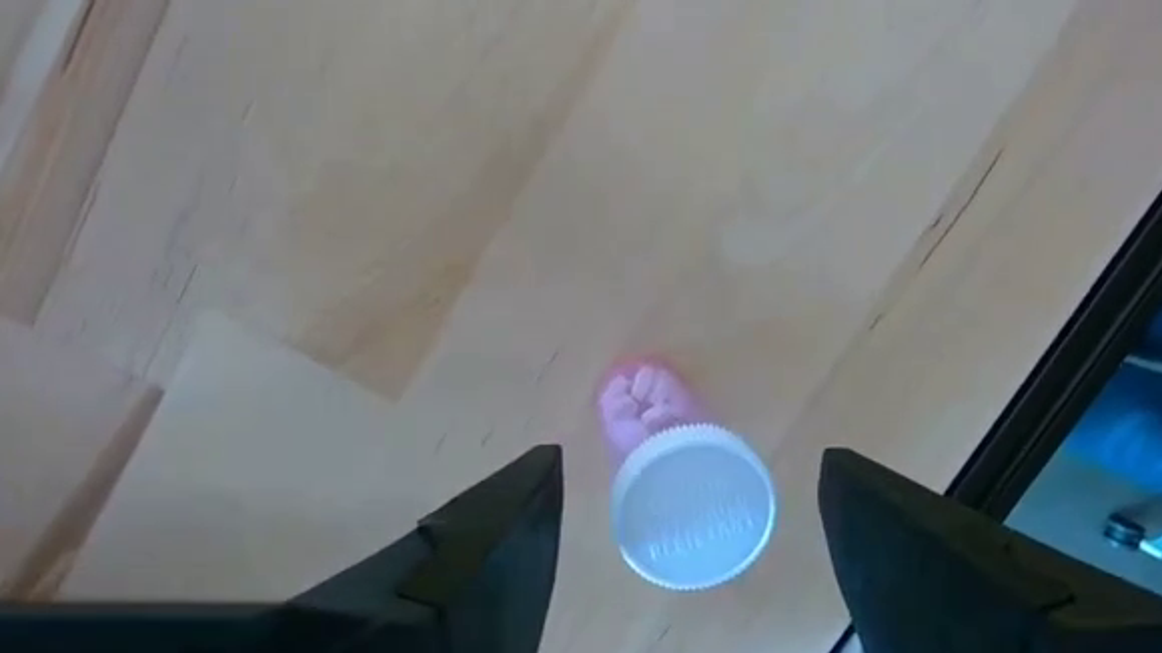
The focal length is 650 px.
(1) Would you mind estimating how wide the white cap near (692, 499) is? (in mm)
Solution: 28 mm
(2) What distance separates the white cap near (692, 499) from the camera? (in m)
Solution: 0.111 m
